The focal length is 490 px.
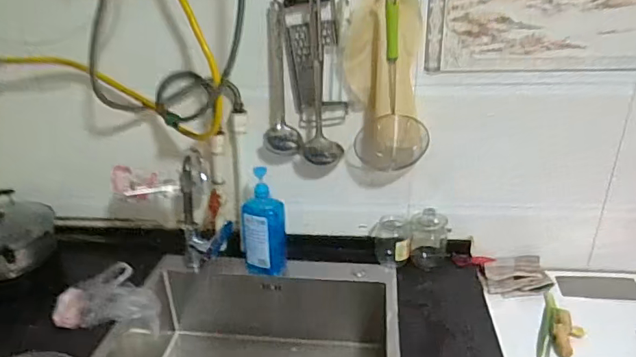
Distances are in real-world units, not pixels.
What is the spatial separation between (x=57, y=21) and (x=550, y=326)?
1321mm

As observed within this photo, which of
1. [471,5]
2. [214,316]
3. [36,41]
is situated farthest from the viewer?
[214,316]

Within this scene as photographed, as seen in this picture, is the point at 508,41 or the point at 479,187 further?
the point at 479,187

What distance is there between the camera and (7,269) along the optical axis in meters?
1.093

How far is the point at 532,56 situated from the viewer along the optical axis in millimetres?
1071

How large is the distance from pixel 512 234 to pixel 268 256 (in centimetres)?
62.8

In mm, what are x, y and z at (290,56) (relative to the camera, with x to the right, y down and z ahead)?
(-60, -267, 1092)

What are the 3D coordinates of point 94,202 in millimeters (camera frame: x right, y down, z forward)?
(-608, 66, 1326)

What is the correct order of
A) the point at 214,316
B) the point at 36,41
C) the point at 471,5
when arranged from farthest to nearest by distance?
the point at 214,316 > the point at 36,41 > the point at 471,5

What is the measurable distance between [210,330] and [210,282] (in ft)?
0.437

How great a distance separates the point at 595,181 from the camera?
3.891ft

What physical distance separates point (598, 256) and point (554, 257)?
0.329 feet

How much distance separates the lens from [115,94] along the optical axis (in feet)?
3.557

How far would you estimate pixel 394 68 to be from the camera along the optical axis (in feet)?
3.411

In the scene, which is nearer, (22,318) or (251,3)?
(251,3)

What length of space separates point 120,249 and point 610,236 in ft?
4.197

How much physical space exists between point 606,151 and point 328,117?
2.118 ft

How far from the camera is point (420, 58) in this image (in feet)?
3.650

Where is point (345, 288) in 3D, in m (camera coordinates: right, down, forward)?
(0.071, 0.291, 1.296)

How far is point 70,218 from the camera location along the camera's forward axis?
4.280 ft

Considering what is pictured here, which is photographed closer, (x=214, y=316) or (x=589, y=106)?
(x=589, y=106)

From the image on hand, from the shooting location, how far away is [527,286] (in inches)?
47.25

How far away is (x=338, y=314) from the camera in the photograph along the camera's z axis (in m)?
1.295
